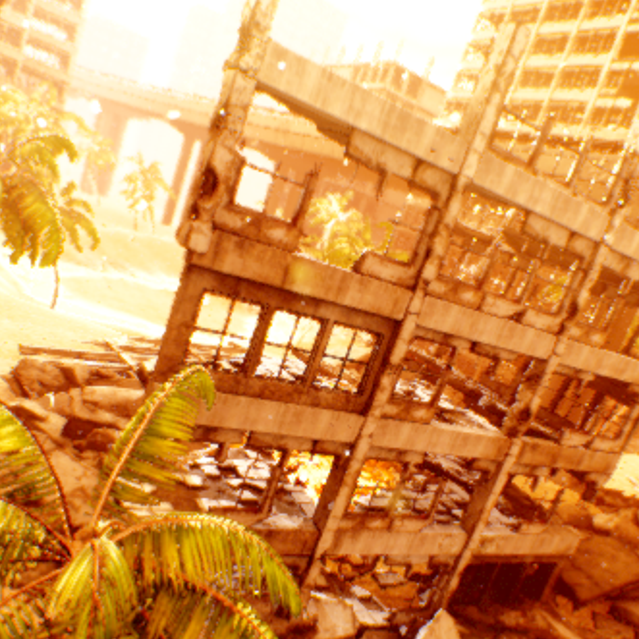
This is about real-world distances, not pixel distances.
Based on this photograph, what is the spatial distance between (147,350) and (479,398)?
2404 cm

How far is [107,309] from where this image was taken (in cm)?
5381

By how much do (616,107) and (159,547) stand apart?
2158 inches

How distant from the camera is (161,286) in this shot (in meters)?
71.0

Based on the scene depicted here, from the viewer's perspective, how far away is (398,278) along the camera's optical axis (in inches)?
519

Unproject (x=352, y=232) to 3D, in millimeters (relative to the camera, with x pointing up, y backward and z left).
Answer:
(10290, -77024, -4186)

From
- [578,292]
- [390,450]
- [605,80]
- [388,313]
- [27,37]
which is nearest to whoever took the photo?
[388,313]

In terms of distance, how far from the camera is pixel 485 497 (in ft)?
54.5

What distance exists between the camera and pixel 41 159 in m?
22.8

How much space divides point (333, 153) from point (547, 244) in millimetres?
44896

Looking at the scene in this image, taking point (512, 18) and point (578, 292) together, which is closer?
point (578, 292)

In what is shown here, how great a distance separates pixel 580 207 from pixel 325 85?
7.26m

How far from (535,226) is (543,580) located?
12246 mm

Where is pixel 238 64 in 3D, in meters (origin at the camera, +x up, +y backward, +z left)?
(4.01, -10.33, 1.27)

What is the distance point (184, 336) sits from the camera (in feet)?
37.6

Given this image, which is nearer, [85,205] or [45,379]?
[45,379]

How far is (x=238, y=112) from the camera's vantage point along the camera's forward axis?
10.5 m

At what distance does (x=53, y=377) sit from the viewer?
27.3 m

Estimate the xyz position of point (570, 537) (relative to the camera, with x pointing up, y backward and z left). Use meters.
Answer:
(-7.12, -19.18, -8.15)

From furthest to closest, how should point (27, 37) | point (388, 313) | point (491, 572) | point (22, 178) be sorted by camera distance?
1. point (27, 37)
2. point (22, 178)
3. point (491, 572)
4. point (388, 313)

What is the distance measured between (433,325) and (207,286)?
528 cm

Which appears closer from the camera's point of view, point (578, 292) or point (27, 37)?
point (578, 292)

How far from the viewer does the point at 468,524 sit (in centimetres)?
1691
